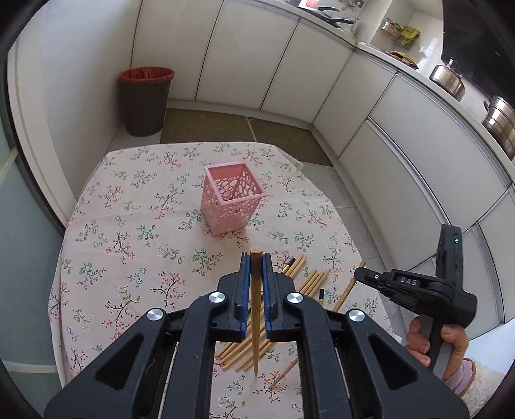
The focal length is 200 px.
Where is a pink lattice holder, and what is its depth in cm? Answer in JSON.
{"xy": [233, 192], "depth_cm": 35.5}
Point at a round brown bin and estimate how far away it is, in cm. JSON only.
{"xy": [144, 86], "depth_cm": 57.8}
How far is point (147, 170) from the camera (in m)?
0.365
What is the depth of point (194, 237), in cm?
32.3
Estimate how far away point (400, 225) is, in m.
0.704
